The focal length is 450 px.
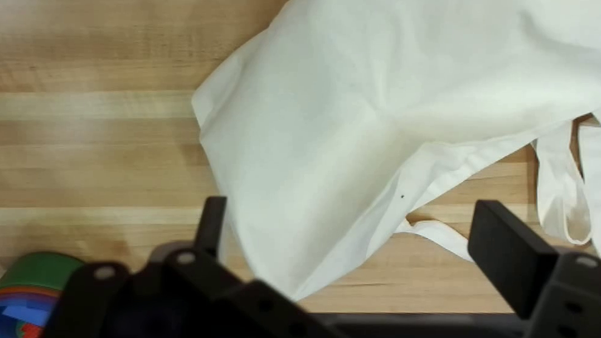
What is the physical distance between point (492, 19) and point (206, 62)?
18.5 centimetres

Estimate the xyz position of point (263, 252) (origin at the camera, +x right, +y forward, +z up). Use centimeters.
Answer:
(-2.2, 26.6, -5.0)

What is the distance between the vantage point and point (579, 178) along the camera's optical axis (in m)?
0.397

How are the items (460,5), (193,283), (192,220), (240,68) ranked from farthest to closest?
(192,220) → (240,68) → (460,5) → (193,283)

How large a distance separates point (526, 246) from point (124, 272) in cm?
11.0

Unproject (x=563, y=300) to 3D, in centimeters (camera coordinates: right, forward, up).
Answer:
(5.4, 9.6, -2.7)

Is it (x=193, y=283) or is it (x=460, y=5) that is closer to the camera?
(x=193, y=283)

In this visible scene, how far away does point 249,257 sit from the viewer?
10.57 inches

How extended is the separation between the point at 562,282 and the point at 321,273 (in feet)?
0.566

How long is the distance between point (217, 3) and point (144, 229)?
0.804 feet

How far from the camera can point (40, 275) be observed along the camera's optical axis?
417mm

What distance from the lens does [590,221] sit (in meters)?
0.420

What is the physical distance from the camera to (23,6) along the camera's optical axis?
0.912 feet

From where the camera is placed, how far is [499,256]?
147 mm

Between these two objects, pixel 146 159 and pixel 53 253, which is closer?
pixel 146 159

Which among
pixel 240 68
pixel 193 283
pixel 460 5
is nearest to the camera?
pixel 193 283

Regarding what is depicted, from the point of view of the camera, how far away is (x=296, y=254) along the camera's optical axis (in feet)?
0.869

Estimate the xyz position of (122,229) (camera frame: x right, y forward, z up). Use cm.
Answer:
(-17.7, 43.1, -6.0)

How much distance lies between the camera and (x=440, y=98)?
0.827 ft

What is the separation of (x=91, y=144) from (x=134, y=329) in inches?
11.36

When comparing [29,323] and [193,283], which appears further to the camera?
[29,323]

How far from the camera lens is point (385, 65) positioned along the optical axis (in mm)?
236

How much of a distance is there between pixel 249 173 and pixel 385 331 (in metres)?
0.164
